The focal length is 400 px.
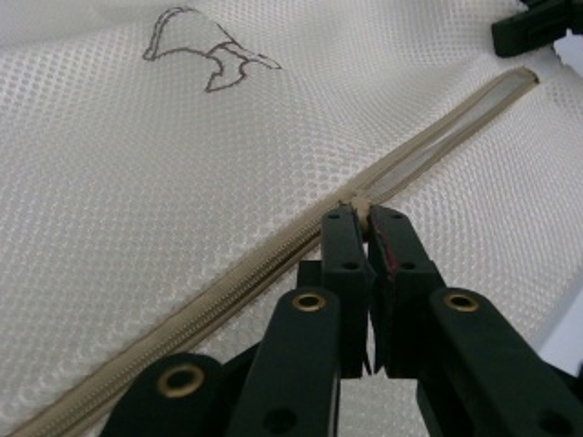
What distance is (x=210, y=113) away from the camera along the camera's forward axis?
0.676 ft

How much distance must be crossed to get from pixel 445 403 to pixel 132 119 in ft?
0.626

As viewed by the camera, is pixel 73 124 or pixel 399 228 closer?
pixel 399 228

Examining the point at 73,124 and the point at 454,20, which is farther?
the point at 454,20

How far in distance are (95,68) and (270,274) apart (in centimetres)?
15.6

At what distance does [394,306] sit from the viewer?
0.077 m

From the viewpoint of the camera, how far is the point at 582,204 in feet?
0.711

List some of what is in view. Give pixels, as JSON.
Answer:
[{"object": "zipper", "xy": [456, 119]}]

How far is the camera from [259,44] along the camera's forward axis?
0.830 feet

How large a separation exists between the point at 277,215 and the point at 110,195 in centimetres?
7.7

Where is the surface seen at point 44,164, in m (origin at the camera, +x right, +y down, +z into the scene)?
(-0.109, -0.024, 0.183)

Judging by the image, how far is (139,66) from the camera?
0.735ft

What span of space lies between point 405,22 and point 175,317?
261 mm

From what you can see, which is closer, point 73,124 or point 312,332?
point 312,332

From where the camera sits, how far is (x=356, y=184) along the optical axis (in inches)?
6.72

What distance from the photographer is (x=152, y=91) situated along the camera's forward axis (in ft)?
0.707

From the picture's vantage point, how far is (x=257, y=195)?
16.5cm

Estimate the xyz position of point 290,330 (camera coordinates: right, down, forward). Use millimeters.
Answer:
(0, 19, 67)
